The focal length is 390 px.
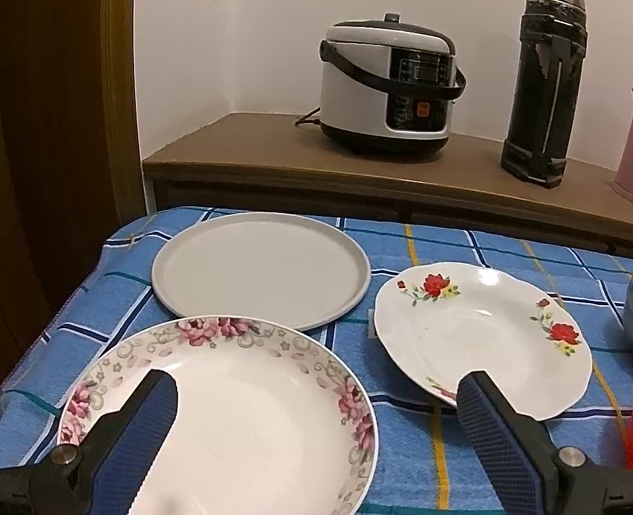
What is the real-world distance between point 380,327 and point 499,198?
1.040 ft

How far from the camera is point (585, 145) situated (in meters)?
0.760

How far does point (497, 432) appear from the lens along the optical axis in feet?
0.260

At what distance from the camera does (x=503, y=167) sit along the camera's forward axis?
590mm

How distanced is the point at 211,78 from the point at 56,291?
493 mm

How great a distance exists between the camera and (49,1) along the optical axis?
310 millimetres

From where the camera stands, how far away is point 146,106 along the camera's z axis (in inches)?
18.81

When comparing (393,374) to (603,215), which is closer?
(393,374)

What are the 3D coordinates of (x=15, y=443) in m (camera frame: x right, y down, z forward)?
(-0.188, 0.114, 0.164)

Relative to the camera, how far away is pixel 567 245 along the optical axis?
18.98 inches

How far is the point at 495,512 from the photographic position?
0.162 metres

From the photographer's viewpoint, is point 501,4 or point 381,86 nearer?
point 381,86

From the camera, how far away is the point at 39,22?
325 millimetres

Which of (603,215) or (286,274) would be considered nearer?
(286,274)

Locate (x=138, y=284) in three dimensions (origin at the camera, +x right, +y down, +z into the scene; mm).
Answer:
(-160, 23, 321)

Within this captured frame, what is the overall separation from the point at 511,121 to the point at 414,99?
19.9 centimetres

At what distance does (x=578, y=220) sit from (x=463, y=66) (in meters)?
0.455
